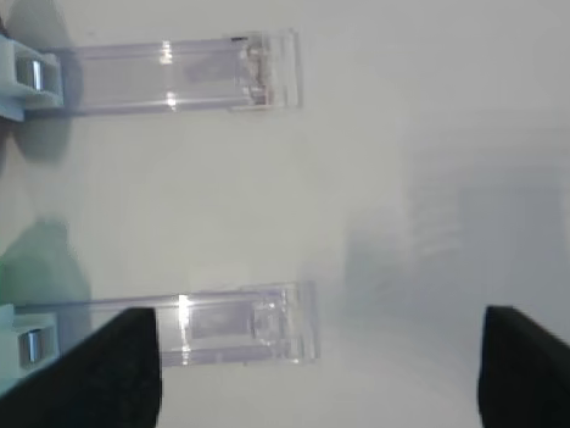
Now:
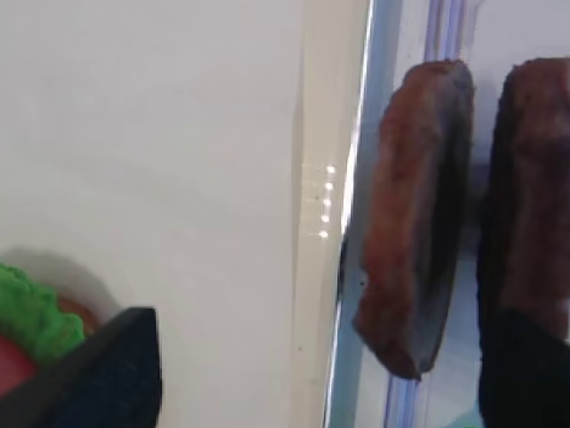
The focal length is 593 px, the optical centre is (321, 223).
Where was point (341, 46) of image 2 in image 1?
out of view
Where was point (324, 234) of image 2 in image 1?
out of view
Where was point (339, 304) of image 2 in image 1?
out of view
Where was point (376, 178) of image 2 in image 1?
out of view
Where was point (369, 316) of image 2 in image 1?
out of view
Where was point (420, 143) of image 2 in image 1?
out of view
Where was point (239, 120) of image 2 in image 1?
out of view
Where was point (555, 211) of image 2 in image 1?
out of view
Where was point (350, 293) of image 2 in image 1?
out of view
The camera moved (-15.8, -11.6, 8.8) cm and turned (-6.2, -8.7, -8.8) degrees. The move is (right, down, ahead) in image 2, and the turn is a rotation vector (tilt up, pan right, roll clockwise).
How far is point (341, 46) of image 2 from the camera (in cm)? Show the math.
Same point in image 1: out of view, so can't triangulate
Estimated depth ≈ 22.3 cm
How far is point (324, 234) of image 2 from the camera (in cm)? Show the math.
Same point in image 1: out of view, so can't triangulate
Estimated depth ≈ 23.0 cm
